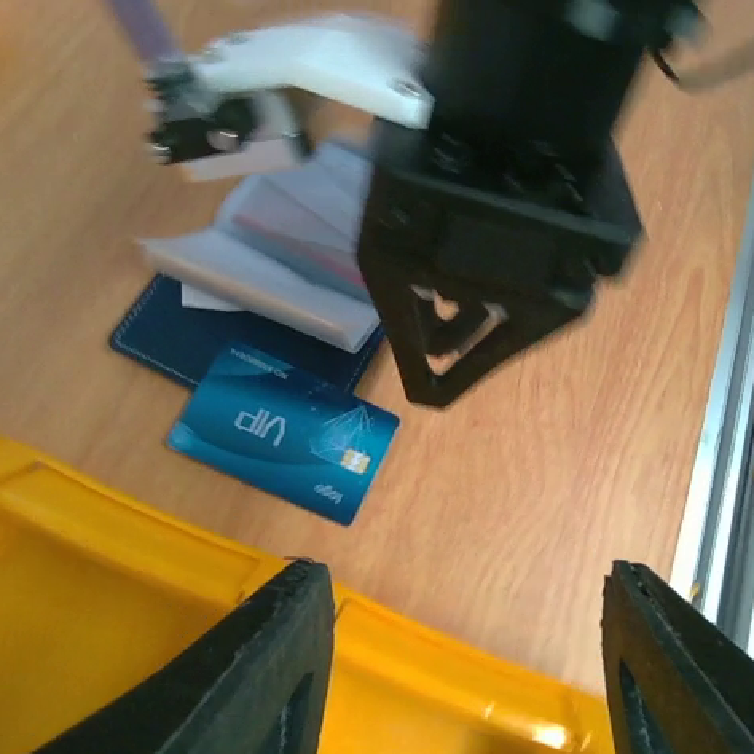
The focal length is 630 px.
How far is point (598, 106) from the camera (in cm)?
14.6
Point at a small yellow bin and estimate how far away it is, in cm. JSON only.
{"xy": [88, 587], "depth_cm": 23.5}
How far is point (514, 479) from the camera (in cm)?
28.5
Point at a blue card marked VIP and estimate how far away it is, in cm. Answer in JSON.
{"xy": [262, 420], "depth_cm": 27.1}
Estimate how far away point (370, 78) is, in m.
0.150
